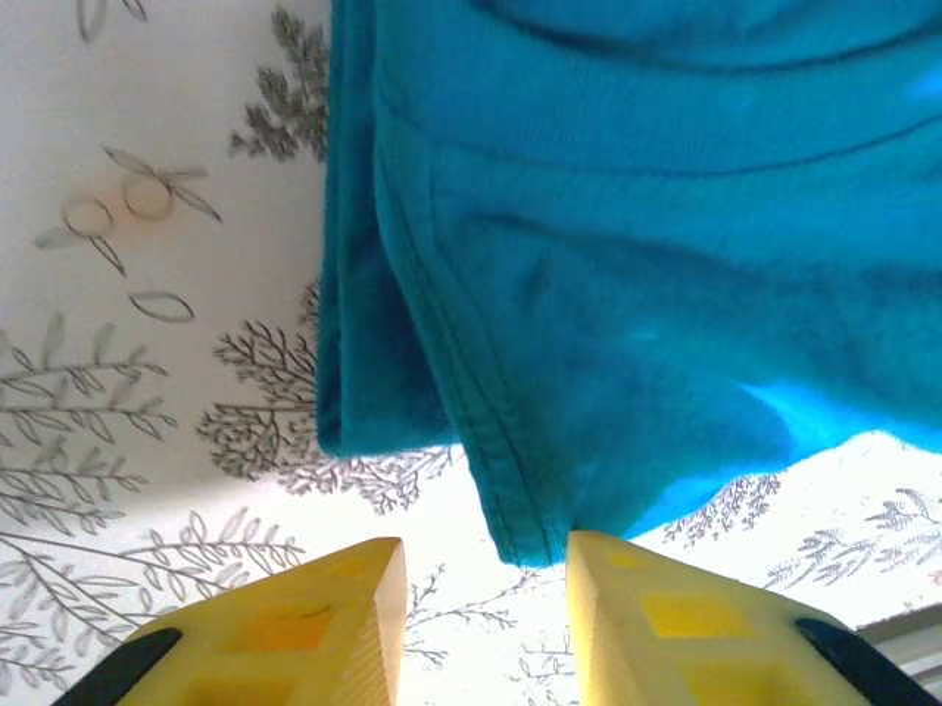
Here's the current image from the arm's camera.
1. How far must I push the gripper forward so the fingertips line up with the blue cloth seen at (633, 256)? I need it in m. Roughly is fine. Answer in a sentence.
The approach depth from the fingertips to the blue cloth seen at (633, 256) is about 0.04 meters.
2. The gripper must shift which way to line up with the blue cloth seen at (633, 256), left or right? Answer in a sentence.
Relative to the end effector, the blue cloth seen at (633, 256) falls on the right.
